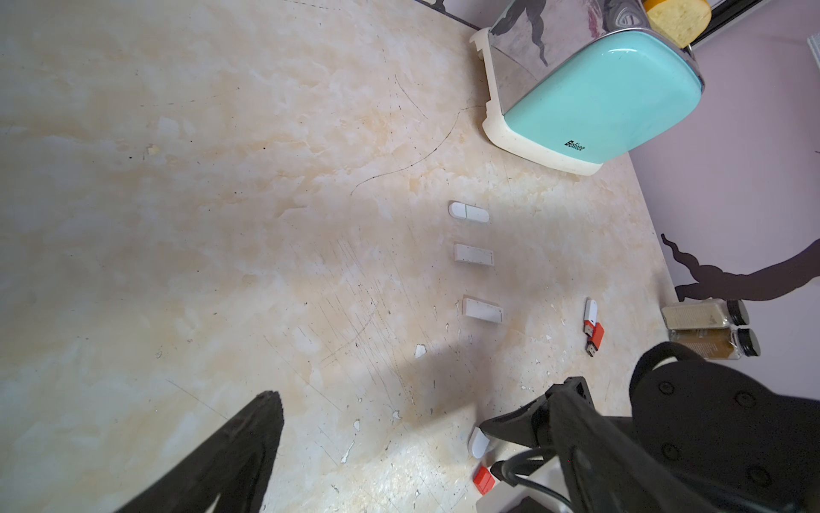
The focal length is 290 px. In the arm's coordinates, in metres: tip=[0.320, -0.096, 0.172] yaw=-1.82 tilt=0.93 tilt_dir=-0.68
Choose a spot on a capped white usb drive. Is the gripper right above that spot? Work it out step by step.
Capped white usb drive: pixel (468, 210)
Where the gripper would land: (314, 379)
Gap right in the picture ≈ 0.159 m
Gap up in the picture ≈ 0.171 m
Picture right, in the arm's axes = (cos(yaw), sin(yaw)) = (cos(-1.82), sin(-1.82)) = (-0.247, -0.969)
Picture up, in the arm's axes = (-sin(yaw), cos(yaw)) = (0.969, -0.247)
Move = gap right × picture right + gap up × picture up = 0.159 × (-0.247, -0.969) + 0.171 × (0.969, -0.247) = (0.126, -0.196) m
New position = tip + move = (0.320, -0.096) + (0.126, -0.196) = (0.446, -0.292) m
Distance to move = √(0.126² + (-0.196)²) = 0.233 m
Lined up (within 0.02 m)? 0.233 ≥ 0.02, so no
